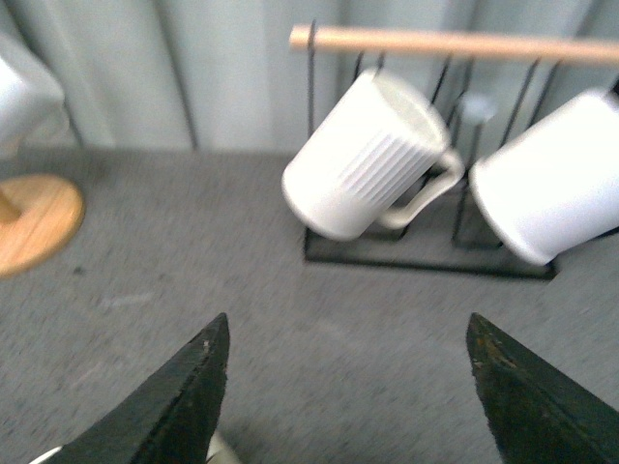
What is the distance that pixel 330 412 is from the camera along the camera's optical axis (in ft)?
0.878

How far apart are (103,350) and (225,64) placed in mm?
285

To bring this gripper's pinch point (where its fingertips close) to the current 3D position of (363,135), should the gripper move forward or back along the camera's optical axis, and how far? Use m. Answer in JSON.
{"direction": "forward", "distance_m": 0.134}

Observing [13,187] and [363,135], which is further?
[13,187]

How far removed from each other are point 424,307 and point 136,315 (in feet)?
0.784

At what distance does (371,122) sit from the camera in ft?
0.748

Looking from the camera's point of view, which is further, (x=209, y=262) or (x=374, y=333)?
(x=209, y=262)

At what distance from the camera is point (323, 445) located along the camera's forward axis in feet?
0.834

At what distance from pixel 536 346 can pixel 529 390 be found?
26.5cm

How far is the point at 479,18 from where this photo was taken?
359mm

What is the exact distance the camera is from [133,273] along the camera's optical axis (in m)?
0.347

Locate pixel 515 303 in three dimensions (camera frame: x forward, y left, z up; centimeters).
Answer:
(32.2, -17.2, -5.6)

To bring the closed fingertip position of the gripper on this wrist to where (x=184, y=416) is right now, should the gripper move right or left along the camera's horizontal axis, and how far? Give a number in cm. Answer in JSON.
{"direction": "left", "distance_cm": 3.1}

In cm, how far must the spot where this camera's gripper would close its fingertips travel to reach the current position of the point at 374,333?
21.7

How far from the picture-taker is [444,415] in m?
0.265

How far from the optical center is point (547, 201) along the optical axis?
0.793ft

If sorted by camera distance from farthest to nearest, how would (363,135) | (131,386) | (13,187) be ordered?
(13,187) > (131,386) > (363,135)

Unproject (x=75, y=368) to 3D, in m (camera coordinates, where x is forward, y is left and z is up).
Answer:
(0.290, 0.178, -0.101)

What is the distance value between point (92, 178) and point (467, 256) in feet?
1.335

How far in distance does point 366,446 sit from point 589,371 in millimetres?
178

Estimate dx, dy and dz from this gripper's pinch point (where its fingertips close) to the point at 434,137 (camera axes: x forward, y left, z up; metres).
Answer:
(0.146, -0.072, 0.086)

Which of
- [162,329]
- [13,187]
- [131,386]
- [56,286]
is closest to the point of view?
[131,386]

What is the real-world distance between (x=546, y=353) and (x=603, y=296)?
84 millimetres

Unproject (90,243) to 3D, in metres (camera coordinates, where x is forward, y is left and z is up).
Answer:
(0.371, 0.213, -0.006)

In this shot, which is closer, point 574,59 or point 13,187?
point 574,59

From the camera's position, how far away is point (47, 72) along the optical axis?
331 mm

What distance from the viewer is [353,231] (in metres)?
0.294
